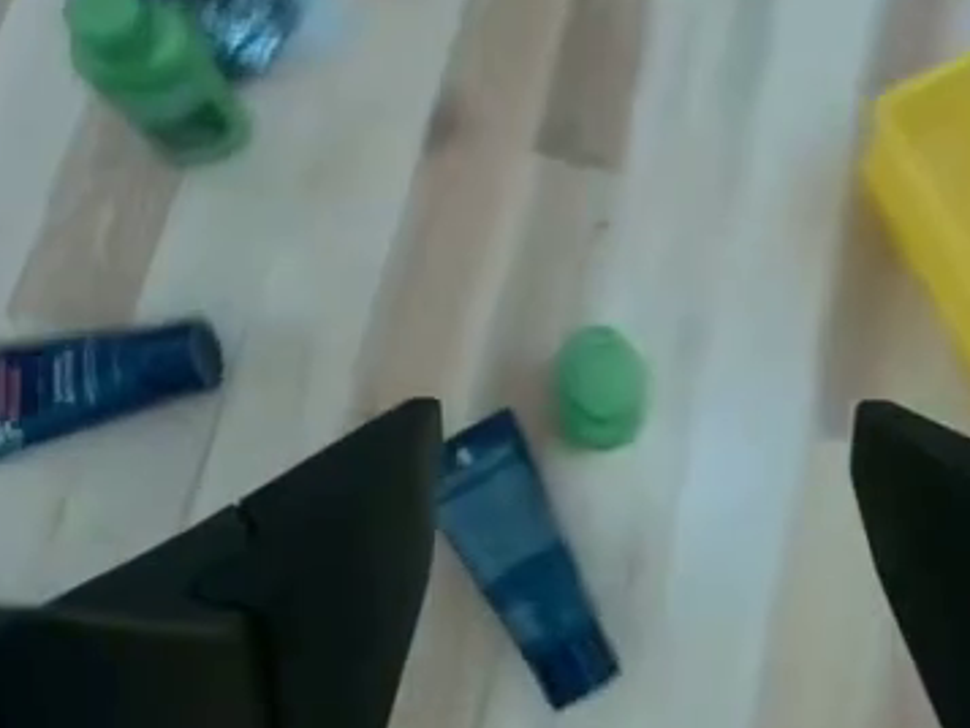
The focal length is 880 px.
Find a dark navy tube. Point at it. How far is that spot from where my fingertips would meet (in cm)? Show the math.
Where the fingertips would meet: at (650, 436), depth ≈ 10.9 cm
Dark navy tube: at (495, 514), depth ≈ 31.6 cm
Ahead = object depth - fingertip depth = 31.6 - 10.9 = 20.7 cm
Right of the fingertips ≈ -3.5 cm
Down from the fingertips ≈ 6.3 cm
Distance = √(ahead² + right² + down²) = √(20.7² + (-3.5)² + 6.3²) = 21.9 cm
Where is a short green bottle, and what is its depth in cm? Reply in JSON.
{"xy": [139, 50], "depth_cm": 26.9}
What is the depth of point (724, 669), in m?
0.325
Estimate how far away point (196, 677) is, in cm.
5.1
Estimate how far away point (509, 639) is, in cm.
32.1
